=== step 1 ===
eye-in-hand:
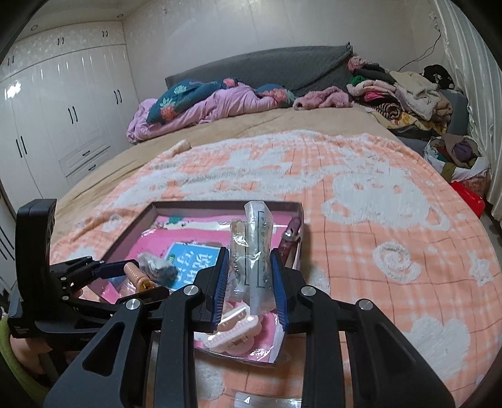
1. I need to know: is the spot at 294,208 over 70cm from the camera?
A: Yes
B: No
B
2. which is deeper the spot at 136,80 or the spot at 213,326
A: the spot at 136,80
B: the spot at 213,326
A
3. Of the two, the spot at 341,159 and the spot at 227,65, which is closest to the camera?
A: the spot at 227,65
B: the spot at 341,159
B
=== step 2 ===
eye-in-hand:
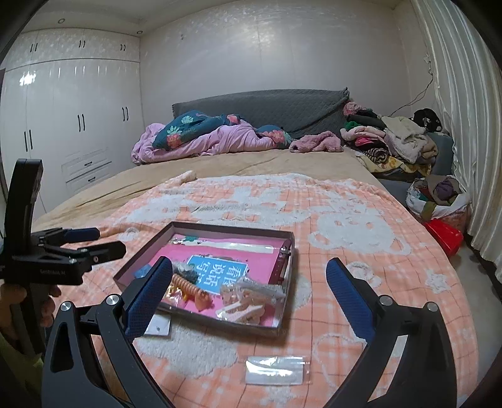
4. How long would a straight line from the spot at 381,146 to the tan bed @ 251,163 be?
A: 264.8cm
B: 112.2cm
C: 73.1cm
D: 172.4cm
B
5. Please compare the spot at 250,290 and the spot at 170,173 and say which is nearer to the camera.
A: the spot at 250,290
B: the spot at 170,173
A
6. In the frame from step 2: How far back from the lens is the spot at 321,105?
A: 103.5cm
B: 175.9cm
B
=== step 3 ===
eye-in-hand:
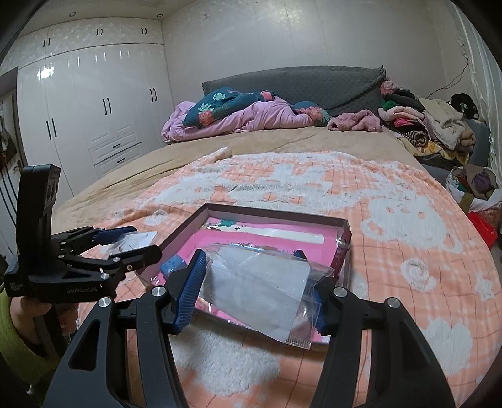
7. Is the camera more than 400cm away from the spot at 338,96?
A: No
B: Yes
A
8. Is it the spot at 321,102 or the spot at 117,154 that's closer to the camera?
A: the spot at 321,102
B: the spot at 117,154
A
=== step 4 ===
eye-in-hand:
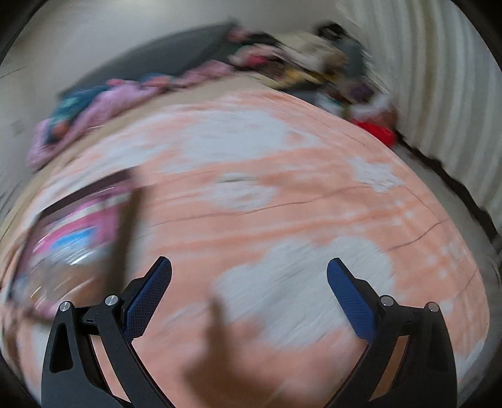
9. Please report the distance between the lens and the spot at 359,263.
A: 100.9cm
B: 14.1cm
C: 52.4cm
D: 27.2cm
B
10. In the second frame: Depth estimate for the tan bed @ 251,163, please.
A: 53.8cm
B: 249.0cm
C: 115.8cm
C
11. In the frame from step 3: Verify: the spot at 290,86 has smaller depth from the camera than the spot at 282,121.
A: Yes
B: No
B
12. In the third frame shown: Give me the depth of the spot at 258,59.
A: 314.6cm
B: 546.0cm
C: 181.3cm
C
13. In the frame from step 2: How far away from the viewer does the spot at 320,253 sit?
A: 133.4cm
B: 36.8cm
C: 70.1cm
B
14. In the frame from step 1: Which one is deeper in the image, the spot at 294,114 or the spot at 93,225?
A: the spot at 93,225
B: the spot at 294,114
B
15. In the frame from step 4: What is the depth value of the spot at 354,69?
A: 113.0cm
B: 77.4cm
A
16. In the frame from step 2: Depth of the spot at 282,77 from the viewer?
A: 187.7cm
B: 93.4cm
A
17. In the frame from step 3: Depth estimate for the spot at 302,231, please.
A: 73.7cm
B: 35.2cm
B
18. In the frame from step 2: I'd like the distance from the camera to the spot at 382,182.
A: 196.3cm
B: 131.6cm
B
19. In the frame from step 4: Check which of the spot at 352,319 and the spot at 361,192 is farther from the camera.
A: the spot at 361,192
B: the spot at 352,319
A
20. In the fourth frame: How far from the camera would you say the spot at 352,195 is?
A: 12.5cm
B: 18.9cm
B
